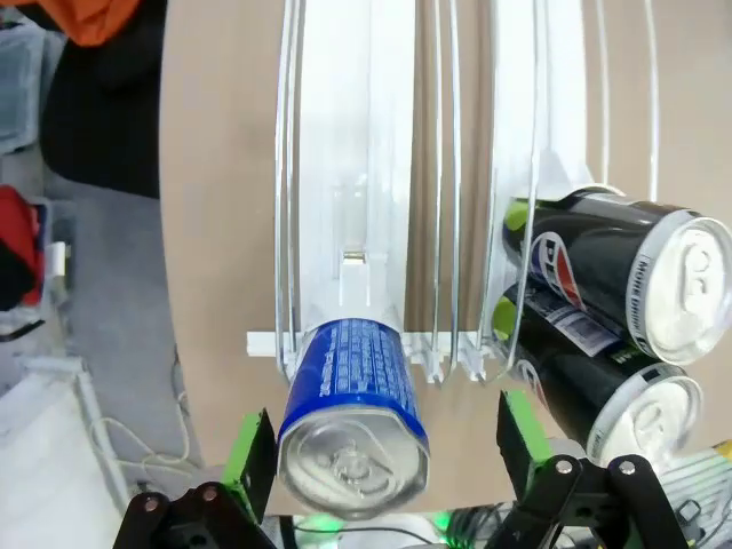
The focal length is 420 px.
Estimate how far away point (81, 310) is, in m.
1.176
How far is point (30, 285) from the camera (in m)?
0.943
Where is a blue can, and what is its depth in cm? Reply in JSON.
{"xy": [355, 448], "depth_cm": 12.1}
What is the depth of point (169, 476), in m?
1.339
